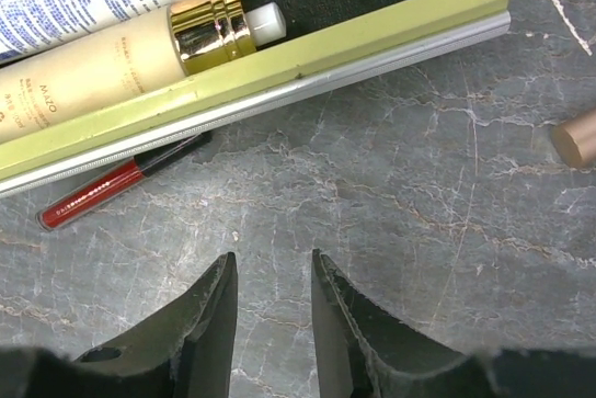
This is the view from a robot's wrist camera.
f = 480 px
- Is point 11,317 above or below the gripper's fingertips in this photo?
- Below.
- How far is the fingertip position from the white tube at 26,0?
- 16.2 cm.
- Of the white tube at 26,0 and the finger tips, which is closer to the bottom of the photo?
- The finger tips.
